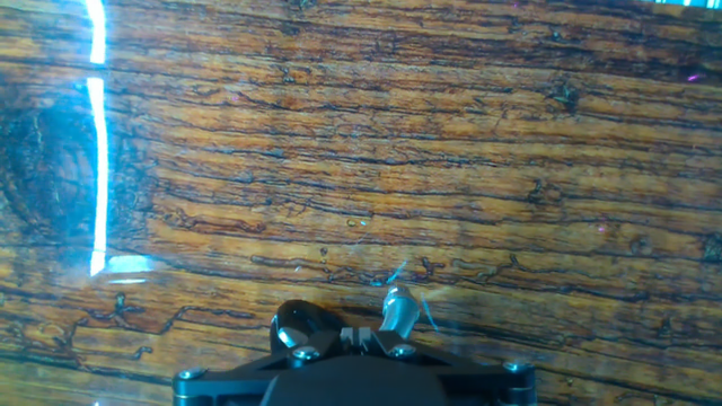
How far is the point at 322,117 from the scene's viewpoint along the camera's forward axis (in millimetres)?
399

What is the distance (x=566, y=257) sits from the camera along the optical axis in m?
0.418

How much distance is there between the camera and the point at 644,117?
1.305 ft

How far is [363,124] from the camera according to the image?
400 mm

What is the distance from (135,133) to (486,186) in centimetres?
28.1

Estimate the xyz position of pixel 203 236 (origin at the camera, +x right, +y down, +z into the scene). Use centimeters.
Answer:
(-13.1, 3.1, 41.6)

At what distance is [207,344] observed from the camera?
0.433 metres

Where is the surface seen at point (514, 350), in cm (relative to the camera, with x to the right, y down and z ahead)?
(12.7, 12.8, 43.2)

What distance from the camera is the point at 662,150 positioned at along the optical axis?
40.2 centimetres

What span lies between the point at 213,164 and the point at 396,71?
0.161 meters

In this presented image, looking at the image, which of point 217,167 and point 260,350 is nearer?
point 217,167

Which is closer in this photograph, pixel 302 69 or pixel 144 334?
pixel 302 69

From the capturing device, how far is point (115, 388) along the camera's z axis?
441 millimetres

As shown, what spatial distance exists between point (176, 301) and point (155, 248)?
4.8cm

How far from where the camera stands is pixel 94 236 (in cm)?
41.7

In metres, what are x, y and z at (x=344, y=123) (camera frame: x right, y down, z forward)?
(-0.016, -0.059, 0.400)

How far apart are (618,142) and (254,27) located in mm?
296

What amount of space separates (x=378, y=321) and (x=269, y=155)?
166mm

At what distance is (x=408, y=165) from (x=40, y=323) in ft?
1.101

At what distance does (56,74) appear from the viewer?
1.296 feet

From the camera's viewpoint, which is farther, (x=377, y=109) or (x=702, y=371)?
(x=702, y=371)
